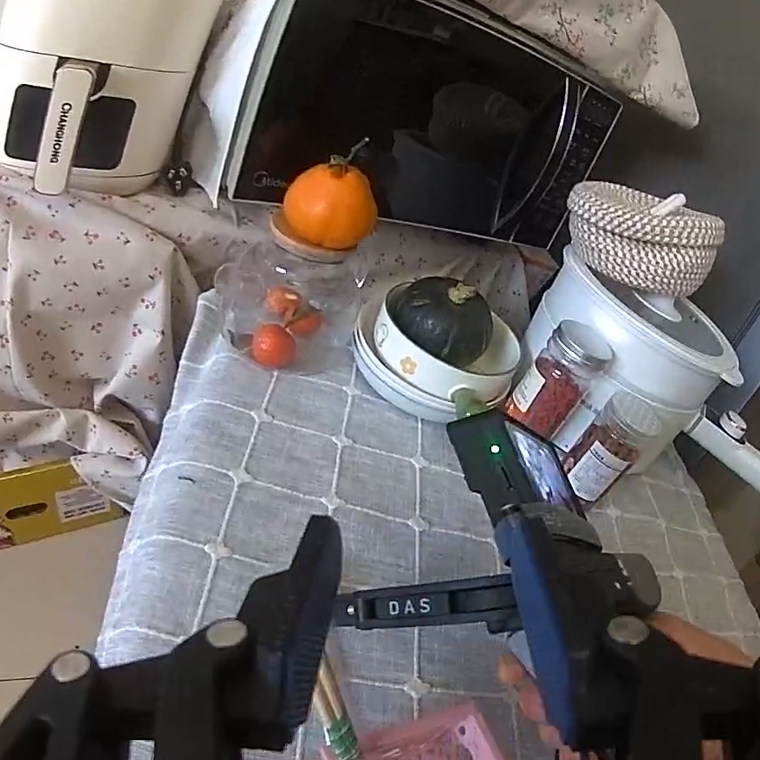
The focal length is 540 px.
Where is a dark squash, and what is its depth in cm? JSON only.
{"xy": [445, 315], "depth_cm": 50.0}
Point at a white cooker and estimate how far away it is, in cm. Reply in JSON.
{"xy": [672, 355], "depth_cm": 46.3}
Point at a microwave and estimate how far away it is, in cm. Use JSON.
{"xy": [474, 124], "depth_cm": 53.9}
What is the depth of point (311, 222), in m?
0.416
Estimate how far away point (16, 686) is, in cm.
39.6
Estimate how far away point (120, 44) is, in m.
0.343
